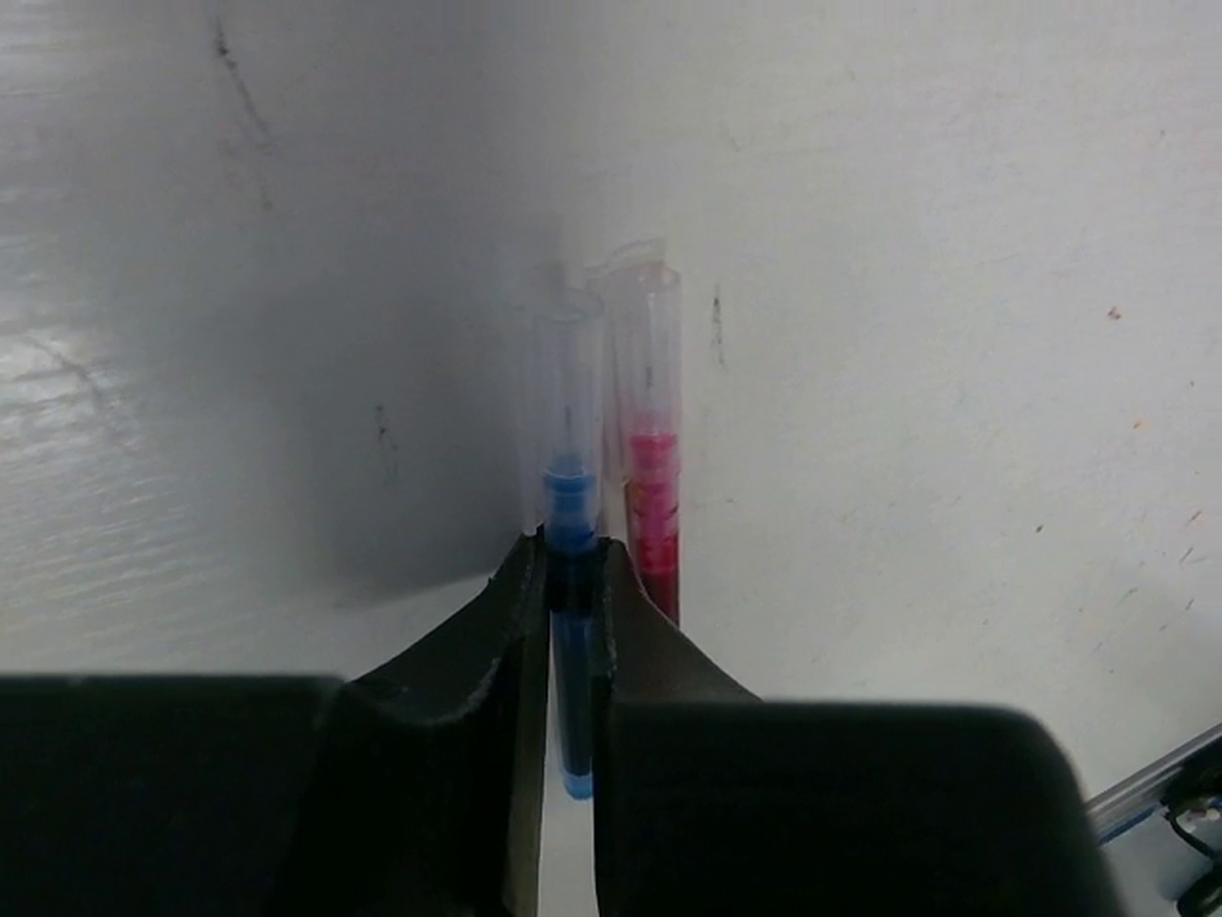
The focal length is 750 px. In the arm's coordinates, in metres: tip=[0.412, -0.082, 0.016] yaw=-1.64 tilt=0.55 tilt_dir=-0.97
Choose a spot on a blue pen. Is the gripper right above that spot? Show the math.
Blue pen: at (569, 329)
Where the gripper would land: (578, 552)
Gap right in the image ≈ 0.000 m
Gap up in the image ≈ 0.046 m
Image right, in the arm's axes = (cos(yaw), sin(yaw)) = (cos(-1.64), sin(-1.64)) = (-0.069, -0.998)
Image up, in the arm's axes = (-sin(yaw), cos(yaw)) = (0.998, -0.069)
Move = gap right × image right + gap up × image up = 0.000 × (-0.069, -0.998) + 0.046 × (0.998, -0.069) = (0.046, -0.003) m
Target = tip + move = (0.412, -0.082) + (0.046, -0.003) = (0.458, -0.085) m
Distance to move = √(0.046² + (-0.003)²) = 0.046 m
Lined up (within 0.02 m)? 0.046 ≥ 0.02, so no
